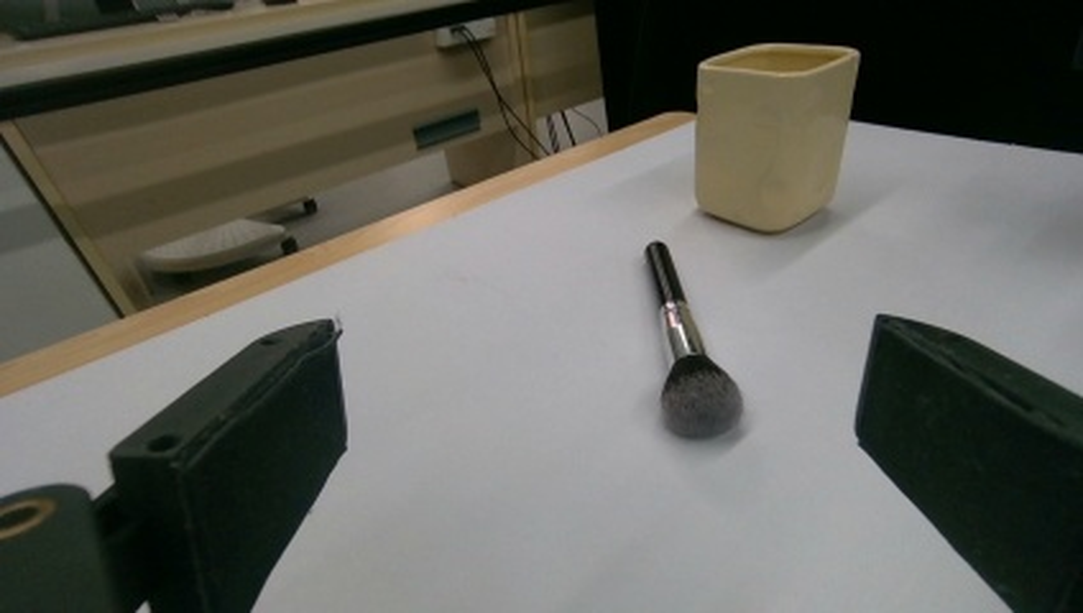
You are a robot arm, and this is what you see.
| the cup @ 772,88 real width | 10 cm |
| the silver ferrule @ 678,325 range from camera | 29 cm |
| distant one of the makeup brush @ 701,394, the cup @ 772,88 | the cup |
